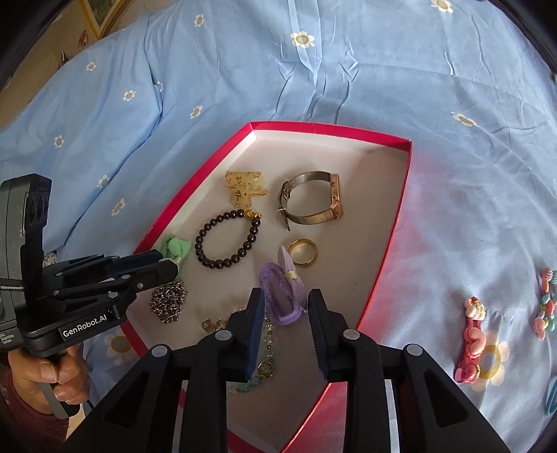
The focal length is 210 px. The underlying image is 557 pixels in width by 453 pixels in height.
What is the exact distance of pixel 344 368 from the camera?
64 millimetres

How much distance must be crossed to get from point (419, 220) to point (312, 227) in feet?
0.30

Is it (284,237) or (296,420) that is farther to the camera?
(284,237)

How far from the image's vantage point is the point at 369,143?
0.20 m

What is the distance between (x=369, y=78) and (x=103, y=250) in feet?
1.85

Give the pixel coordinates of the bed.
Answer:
(487, 216)

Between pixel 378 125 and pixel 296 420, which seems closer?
pixel 296 420

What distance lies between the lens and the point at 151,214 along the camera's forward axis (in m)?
0.25

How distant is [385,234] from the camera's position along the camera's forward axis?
0.15m

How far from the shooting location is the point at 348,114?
24.9cm

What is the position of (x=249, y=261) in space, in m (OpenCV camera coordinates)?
(-0.028, 0.018, 0.174)

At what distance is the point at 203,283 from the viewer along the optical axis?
174mm

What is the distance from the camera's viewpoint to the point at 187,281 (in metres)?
0.18

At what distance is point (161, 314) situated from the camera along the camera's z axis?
0.16 metres

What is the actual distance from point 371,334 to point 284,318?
0.186ft

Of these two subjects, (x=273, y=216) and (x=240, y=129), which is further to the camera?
(x=240, y=129)

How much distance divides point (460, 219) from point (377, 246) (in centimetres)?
8.6

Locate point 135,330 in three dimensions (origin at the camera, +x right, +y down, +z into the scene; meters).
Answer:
(-0.145, 0.090, 0.160)
